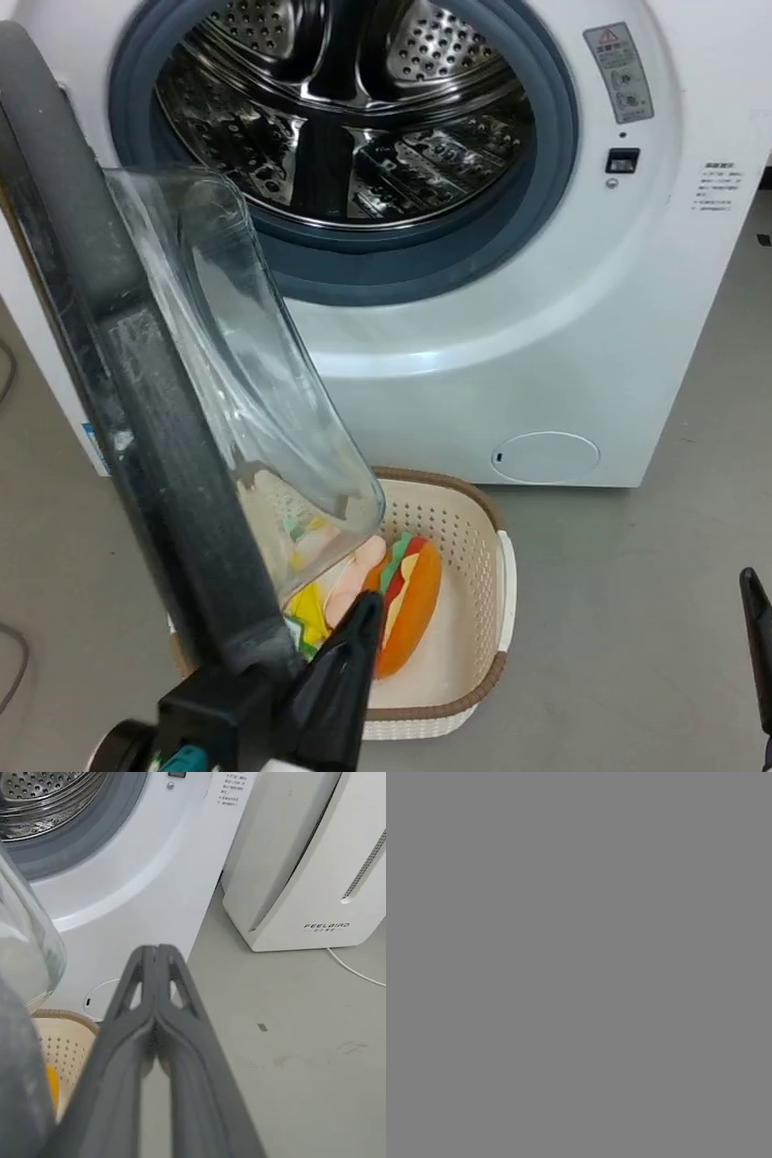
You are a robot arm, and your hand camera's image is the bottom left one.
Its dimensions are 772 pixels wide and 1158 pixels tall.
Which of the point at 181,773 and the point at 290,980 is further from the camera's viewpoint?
the point at 290,980

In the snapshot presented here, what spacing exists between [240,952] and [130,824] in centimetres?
60.0

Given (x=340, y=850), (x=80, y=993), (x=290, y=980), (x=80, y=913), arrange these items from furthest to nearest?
(x=290, y=980), (x=340, y=850), (x=80, y=993), (x=80, y=913)

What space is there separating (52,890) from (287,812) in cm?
56.5

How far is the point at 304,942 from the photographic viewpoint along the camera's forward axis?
3.465 feet

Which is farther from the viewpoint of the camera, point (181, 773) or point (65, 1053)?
point (65, 1053)

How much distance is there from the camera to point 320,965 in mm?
1070

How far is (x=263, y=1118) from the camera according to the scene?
0.711 metres

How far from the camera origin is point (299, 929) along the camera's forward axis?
39.70 inches

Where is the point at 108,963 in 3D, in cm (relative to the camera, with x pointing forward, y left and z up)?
(61.5, 13.2, 0.2)

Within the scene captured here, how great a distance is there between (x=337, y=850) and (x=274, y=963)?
32.0 cm

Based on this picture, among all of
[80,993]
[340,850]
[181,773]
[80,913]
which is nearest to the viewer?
[181,773]

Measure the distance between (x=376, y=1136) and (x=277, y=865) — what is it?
0.567 m

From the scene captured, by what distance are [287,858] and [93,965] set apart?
0.503 metres

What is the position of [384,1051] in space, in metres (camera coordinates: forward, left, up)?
(0.907, -0.414, -0.185)

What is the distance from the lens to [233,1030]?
0.836 meters

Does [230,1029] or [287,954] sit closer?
[230,1029]

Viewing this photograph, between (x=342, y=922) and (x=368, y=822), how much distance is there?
0.296 meters

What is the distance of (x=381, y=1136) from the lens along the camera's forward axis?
747 mm

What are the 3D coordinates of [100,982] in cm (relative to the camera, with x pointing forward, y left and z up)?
(63.9, 15.0, -2.8)

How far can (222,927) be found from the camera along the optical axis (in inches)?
42.49

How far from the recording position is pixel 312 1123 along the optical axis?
2.403 feet

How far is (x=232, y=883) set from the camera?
1.078 meters
